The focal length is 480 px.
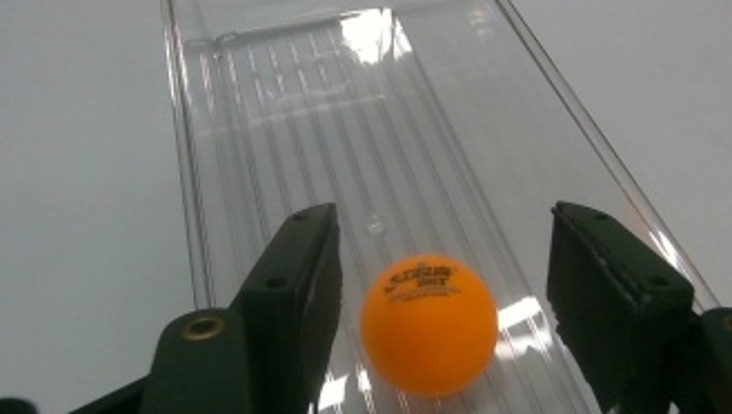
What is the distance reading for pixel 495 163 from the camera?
202 millimetres

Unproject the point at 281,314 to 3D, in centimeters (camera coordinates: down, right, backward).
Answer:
(1.6, -1.2, -7.2)

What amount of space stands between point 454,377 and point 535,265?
0.218 feet

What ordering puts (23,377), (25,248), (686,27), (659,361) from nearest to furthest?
1. (659,361)
2. (23,377)
3. (25,248)
4. (686,27)

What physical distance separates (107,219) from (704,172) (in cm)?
24.8

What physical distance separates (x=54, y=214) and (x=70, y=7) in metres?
0.124

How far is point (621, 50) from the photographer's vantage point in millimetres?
237

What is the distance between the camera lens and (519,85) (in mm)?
225

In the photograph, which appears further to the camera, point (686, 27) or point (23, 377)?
point (686, 27)

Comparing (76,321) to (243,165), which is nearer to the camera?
(76,321)

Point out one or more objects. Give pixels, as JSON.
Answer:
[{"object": "clear plastic bin", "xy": [261, 145]}]

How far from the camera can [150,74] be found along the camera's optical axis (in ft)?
0.760

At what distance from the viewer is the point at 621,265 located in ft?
0.238

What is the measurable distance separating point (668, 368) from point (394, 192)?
0.442 ft

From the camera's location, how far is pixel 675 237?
0.602 feet

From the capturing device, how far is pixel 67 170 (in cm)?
20.6

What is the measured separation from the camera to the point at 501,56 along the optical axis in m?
0.235

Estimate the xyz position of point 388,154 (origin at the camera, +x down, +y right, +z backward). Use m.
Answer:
(-0.022, 0.010, -0.205)
